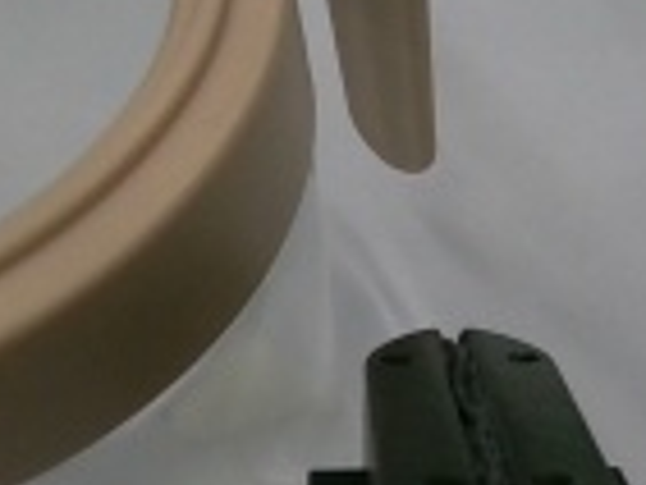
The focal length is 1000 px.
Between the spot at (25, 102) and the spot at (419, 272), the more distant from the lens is the spot at (25, 102).
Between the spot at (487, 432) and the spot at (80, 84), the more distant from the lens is the spot at (80, 84).
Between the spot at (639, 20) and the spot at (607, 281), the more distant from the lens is the spot at (639, 20).
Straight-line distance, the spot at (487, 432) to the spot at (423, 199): 10.5cm.
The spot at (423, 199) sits 18.9cm from the camera.
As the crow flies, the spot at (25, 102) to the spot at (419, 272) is 9.3cm.
